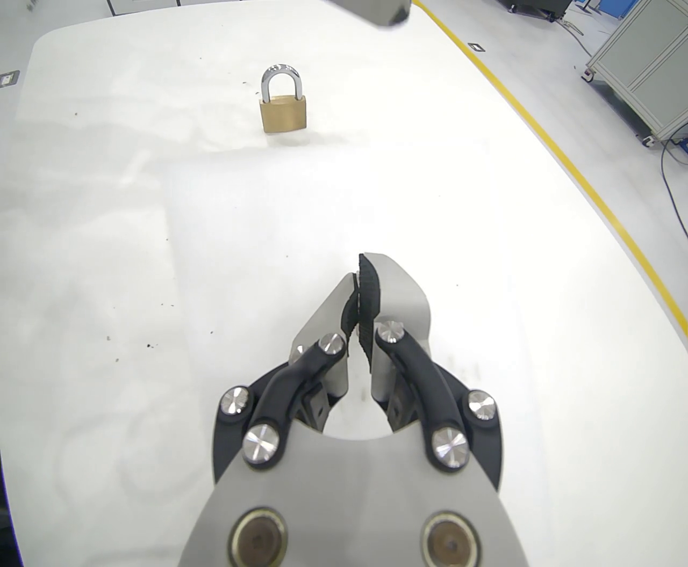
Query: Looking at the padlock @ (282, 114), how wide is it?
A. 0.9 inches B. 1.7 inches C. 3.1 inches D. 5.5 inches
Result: B.
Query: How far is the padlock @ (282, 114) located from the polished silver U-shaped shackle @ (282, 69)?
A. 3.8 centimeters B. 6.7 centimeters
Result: A.
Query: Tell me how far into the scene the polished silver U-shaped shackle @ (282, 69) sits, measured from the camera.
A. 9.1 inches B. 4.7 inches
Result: A.
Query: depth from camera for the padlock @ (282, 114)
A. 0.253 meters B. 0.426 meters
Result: A.
